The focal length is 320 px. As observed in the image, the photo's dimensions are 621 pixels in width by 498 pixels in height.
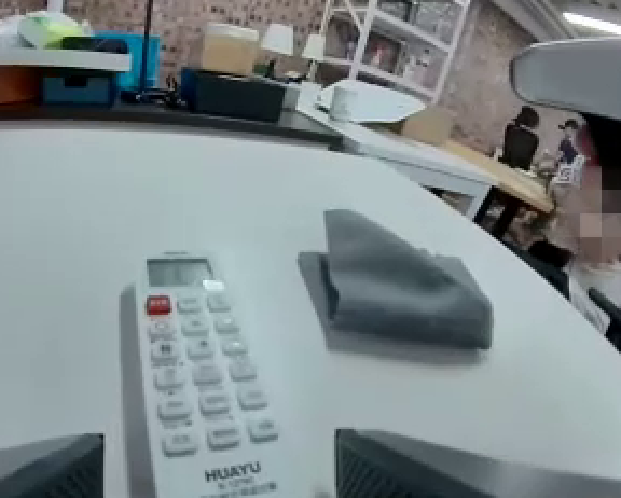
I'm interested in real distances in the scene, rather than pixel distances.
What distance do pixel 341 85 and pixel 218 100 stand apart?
29.41 inches

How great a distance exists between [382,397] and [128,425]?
0.115 m

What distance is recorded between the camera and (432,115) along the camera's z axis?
43.11 inches

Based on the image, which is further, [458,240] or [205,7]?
[205,7]

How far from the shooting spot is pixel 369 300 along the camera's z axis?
183 mm

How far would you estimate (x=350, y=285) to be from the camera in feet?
0.626

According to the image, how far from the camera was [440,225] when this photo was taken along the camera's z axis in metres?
0.410

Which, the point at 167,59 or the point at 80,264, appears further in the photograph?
the point at 167,59

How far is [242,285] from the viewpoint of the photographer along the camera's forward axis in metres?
0.188

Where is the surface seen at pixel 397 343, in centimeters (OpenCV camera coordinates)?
(5.2, 5.4, 18.9)

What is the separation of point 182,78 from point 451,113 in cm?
89.7

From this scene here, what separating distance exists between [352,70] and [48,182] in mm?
2458

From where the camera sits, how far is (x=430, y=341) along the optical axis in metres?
0.197

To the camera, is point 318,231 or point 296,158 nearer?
point 318,231

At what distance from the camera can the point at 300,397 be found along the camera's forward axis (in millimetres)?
136

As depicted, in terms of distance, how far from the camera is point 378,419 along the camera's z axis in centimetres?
14.0

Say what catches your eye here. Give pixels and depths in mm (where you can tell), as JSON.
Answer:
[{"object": "folded grey cloth", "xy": [399, 285], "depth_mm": 201}, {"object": "remote control", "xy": [205, 382]}]

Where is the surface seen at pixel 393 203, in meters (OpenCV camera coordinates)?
(0.103, -0.056, 0.419)
